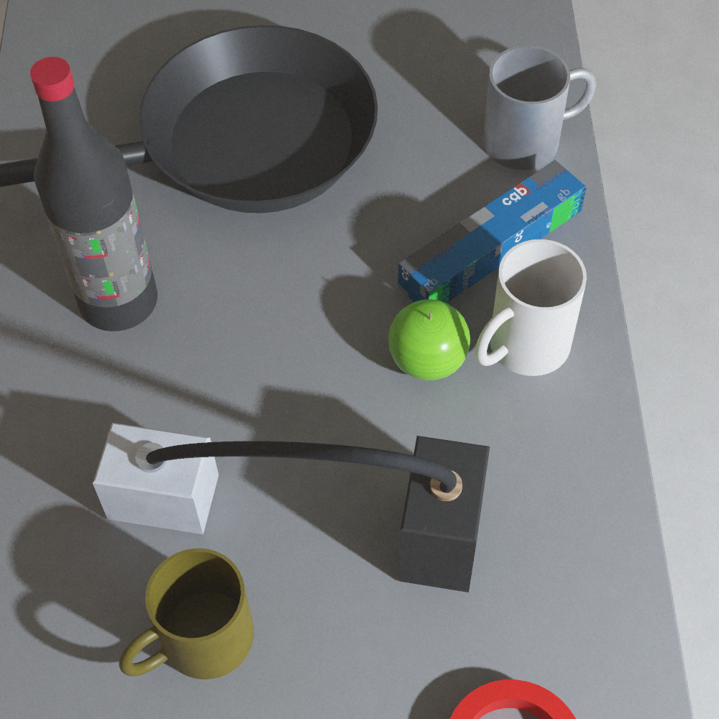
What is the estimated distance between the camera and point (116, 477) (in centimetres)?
105.4

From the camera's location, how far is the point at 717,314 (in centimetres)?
204.6

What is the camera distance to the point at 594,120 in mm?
2266

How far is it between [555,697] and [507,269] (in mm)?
370

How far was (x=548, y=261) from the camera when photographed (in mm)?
1155

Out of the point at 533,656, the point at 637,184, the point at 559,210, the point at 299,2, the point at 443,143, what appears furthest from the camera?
the point at 637,184

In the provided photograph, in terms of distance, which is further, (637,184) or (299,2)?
(637,184)

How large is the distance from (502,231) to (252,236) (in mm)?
245

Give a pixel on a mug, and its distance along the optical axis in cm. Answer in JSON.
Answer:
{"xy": [195, 610], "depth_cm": 106.5}

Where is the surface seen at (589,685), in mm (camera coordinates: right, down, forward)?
(183, 259, 1032)

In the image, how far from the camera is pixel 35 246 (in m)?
1.27

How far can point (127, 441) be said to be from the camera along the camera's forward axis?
107.2cm

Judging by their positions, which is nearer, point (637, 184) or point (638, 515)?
point (638, 515)

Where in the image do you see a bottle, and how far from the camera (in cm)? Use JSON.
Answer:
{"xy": [90, 208], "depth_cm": 106.5}

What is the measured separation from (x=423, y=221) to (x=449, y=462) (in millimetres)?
339

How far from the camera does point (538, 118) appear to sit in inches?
49.27

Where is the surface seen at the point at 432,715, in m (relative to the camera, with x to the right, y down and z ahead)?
(0.057, 0.280, 1.021)

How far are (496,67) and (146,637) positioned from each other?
0.65 metres

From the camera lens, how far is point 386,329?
1.21 m
